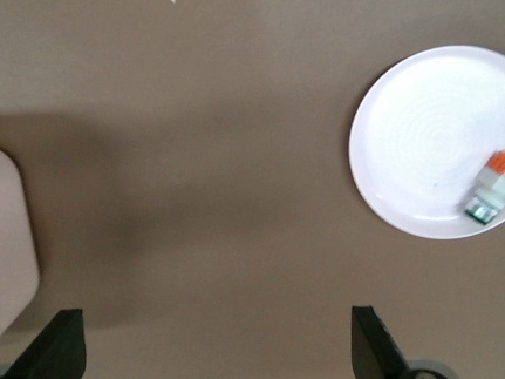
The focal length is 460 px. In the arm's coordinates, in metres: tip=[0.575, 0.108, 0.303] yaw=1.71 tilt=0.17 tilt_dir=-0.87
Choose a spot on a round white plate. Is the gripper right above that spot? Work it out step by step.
Round white plate: at (451, 107)
Spot straight below the gripper: (277, 148)
Error right in the image ≈ 0.166 m
Error up in the image ≈ 0.043 m
Image right, in the arm's axes = (cos(yaw), sin(yaw)) = (cos(1.71), sin(1.71)) = (-0.139, 0.990)
Image up, in the arm's axes = (-sin(yaw), cos(yaw)) = (-0.990, -0.139)
Move = error right × image right + error up × image up = 0.166 × (-0.139, 0.990) + 0.043 × (-0.990, -0.139) = (-0.066, 0.158) m
Target = tip + move = (0.575, 0.108) + (-0.066, 0.158) = (0.509, 0.266) m
Distance to move = √((-0.066)² + 0.158²) = 0.171 m
Lined up (within 0.02 m)? 0.171 ≥ 0.02, so no
